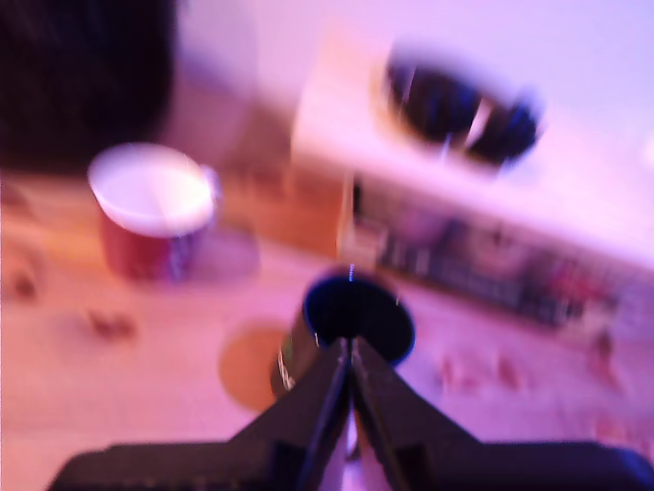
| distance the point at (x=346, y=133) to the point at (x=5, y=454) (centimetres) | 33.8 |
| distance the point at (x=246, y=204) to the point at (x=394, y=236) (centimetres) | 17.0 |
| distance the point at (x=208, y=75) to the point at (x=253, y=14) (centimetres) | 10.9 |
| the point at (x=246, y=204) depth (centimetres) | 51.2 |
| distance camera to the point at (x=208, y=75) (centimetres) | 69.0 |
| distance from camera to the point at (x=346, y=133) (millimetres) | 407 |
